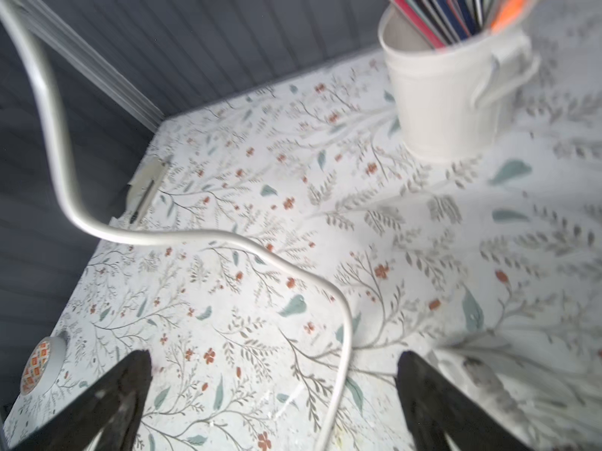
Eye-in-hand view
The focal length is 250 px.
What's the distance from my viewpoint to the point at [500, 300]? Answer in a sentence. It's about 8.0 inches away.
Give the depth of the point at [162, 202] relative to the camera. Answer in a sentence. The camera is 19.4 inches from the point at [162, 202].
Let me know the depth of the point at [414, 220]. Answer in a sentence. The camera is 10.0 inches from the point at [414, 220].
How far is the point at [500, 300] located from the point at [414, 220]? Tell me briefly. Around 3.3 inches.
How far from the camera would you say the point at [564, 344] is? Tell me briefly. 7.1 inches from the camera.
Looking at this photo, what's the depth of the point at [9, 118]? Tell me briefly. 18.2 inches.
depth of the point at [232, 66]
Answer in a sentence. The point at [232, 66] sits about 20.1 inches away.
